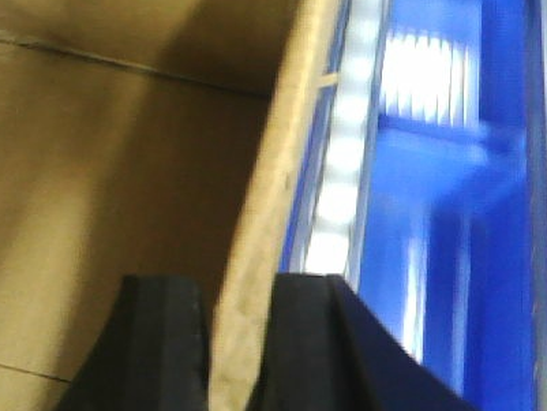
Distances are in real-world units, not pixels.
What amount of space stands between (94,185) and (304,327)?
22.2 cm

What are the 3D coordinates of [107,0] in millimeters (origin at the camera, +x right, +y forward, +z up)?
(-73, 287, 91)

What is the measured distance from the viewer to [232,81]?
33.1 cm

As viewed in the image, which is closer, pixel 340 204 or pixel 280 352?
pixel 280 352

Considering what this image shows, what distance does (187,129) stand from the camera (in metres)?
0.324

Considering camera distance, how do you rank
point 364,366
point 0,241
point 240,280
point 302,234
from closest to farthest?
point 364,366, point 240,280, point 0,241, point 302,234

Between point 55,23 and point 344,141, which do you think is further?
point 344,141

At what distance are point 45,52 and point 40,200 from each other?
0.082 meters

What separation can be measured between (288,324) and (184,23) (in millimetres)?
215

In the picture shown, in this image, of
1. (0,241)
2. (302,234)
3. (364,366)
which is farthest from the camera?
(302,234)

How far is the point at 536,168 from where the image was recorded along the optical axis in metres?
0.473

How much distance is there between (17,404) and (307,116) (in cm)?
20.1

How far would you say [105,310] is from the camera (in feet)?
0.967

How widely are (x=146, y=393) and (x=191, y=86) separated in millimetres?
265

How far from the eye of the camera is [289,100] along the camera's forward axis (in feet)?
0.427

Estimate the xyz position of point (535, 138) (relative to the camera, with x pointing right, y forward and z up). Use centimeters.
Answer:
(18.3, 48.7, 4.8)

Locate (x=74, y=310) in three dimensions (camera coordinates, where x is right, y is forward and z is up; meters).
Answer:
(-0.085, 0.289, -0.045)

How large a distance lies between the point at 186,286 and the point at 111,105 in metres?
0.230

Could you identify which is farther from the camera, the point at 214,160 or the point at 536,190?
the point at 536,190

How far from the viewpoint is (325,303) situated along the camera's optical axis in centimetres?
11.0

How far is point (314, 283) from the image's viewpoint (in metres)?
0.113

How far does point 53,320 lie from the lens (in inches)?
11.27

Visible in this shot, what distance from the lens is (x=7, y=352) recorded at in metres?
0.280
